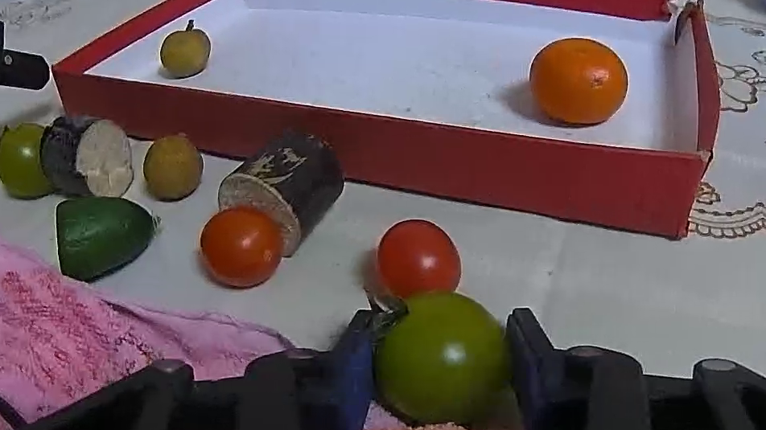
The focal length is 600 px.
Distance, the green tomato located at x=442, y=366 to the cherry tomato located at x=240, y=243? 8.8 centimetres
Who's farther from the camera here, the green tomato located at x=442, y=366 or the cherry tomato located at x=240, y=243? the cherry tomato
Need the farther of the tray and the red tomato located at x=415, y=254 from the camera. the tray
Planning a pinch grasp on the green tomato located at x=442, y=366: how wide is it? 2.7 centimetres
